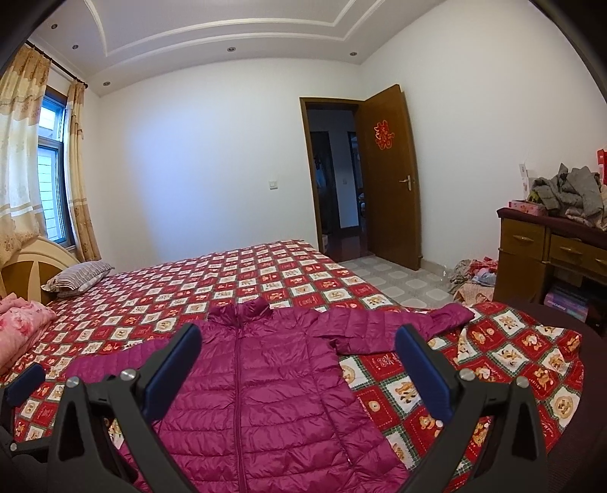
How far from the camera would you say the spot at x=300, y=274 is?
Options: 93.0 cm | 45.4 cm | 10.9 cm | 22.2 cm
93.0 cm
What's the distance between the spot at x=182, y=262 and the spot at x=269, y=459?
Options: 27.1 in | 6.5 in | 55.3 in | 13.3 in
55.3 in
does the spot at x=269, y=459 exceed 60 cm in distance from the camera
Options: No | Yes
No
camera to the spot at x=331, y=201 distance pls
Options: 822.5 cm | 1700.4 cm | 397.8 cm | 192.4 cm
397.8 cm
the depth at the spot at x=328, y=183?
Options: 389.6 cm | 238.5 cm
389.6 cm
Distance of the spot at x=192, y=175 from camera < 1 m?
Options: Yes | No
No
